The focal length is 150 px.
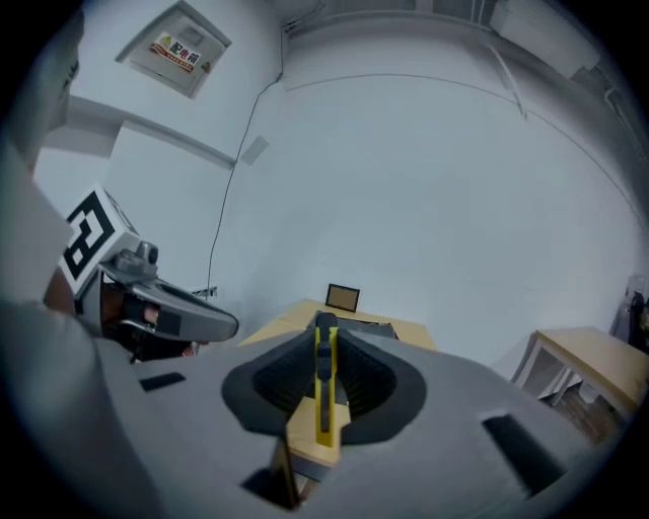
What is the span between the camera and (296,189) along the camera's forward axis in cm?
77.6

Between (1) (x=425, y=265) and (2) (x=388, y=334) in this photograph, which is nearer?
(2) (x=388, y=334)

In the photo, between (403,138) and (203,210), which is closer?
(403,138)

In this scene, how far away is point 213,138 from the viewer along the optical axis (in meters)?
0.590

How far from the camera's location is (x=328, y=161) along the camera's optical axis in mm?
715

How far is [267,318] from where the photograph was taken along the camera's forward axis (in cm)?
86.1

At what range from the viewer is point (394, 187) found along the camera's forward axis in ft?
2.042

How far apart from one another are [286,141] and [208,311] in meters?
1.014

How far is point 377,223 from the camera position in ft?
2.152

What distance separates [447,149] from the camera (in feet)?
1.714

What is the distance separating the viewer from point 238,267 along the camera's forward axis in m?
0.919

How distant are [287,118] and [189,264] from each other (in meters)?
1.071

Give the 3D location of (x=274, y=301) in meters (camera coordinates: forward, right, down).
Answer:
(0.839, -0.296, 0.265)

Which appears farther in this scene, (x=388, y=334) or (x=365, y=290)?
(x=365, y=290)

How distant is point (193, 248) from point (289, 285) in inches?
23.04

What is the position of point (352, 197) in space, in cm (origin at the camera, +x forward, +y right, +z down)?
(68.7, 12.6, -27.5)

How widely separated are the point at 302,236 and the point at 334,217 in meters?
0.188

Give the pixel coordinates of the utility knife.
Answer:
(325, 391)
